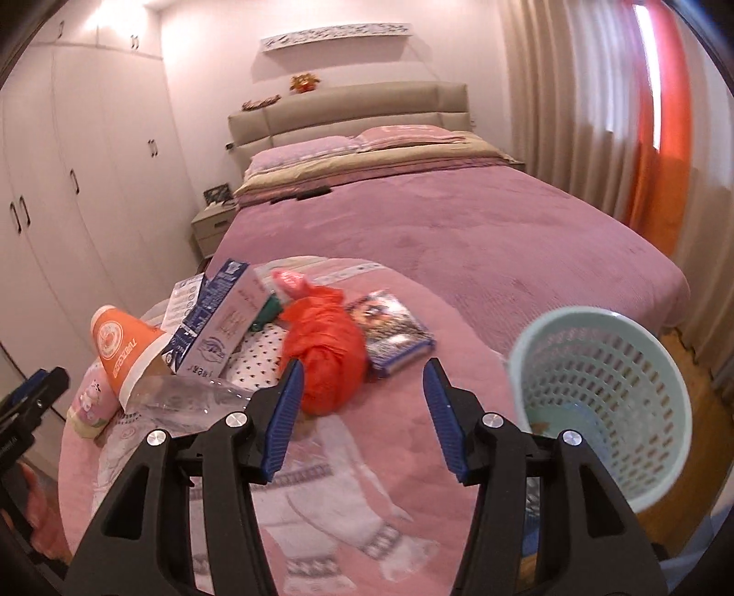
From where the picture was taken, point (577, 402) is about 14 inches away.
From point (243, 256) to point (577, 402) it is 41 inches.
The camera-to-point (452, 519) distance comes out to 5 inches.
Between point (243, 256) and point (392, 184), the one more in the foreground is point (243, 256).
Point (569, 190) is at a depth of 64 inches.
